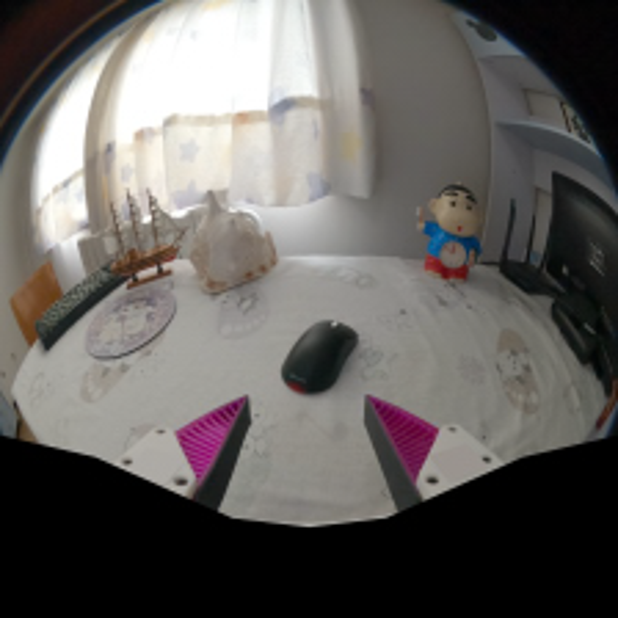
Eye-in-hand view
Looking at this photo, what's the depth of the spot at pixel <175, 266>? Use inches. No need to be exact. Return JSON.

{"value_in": 22}

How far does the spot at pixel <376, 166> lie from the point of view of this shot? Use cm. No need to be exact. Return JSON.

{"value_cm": 65}

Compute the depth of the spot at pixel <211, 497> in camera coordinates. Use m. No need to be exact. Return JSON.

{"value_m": 0.06}

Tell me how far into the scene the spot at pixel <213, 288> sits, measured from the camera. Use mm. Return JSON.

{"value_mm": 445}

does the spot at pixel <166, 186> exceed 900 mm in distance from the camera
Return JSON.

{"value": false}

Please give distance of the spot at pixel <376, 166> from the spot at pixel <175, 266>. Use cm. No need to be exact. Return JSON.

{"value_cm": 67}

